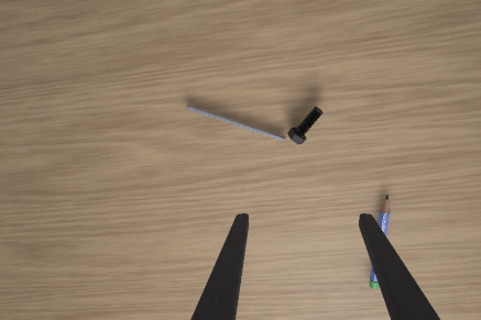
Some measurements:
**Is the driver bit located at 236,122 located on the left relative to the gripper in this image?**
yes

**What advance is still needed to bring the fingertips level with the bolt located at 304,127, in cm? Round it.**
10 centimetres

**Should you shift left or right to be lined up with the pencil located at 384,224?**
right

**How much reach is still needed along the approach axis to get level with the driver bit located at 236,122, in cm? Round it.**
10 centimetres

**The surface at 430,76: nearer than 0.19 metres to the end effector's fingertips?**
yes

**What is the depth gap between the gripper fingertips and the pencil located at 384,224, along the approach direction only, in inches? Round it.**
4 inches

